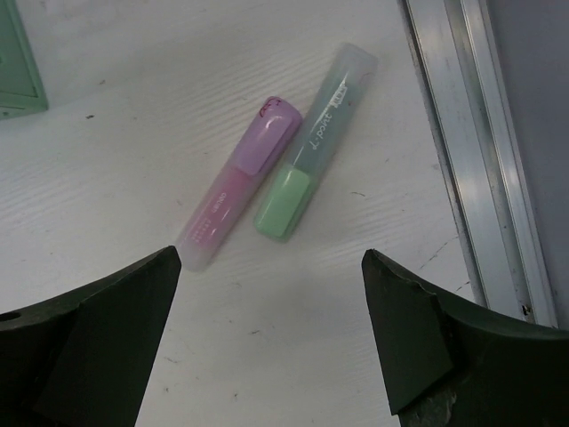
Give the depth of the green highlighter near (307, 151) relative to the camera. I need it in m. Approximately 0.198 m.
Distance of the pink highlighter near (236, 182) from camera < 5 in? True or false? False.
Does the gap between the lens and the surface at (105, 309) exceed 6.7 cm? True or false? True.
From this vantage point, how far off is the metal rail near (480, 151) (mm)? Approximately 216 mm.
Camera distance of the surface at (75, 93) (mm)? Approximately 205 mm.
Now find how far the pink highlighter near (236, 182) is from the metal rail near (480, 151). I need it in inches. Approximately 6.0 in.
